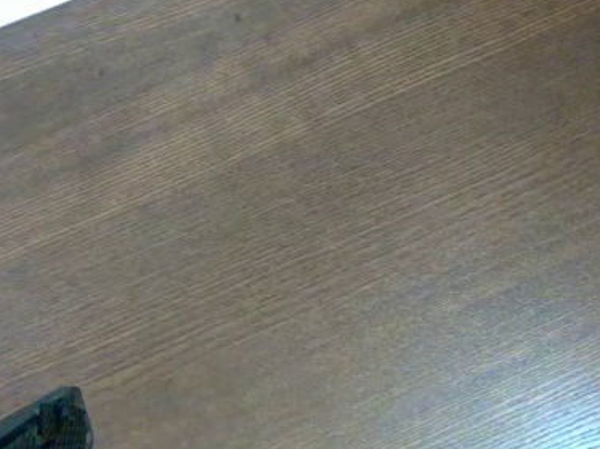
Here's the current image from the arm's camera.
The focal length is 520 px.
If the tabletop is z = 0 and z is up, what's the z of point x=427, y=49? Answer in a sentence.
Measured up from the tabletop, point x=427, y=49 is at 0.0 cm.

